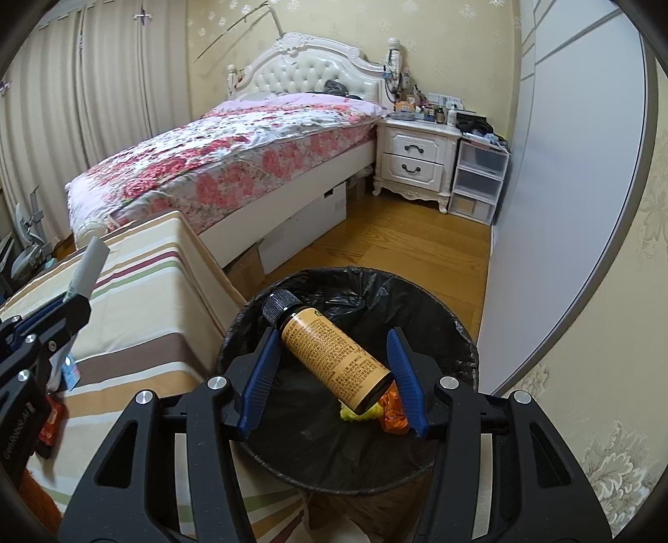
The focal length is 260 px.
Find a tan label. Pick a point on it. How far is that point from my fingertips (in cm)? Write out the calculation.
Where the fingertips would meet: pixel (336, 340), depth ≈ 12.9 cm
Tan label: pixel (334, 355), depth ≈ 10.2 cm
Ahead = object depth - fingertip depth = 10.2 - 12.9 = -2.7 cm
Right of the fingertips ≈ -0.1 cm
Down from the fingertips ≈ -0.1 cm
Total distance = sqrt(ahead^2 + right^2 + down^2) = sqrt((-2.7)^2 + (-0.1)^2 + (-0.1)^2) = 2.7 cm
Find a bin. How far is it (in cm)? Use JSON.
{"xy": [443, 321], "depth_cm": 28.4}
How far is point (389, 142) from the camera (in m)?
1.483
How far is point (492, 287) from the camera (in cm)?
95.2
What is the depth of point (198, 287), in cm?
31.6
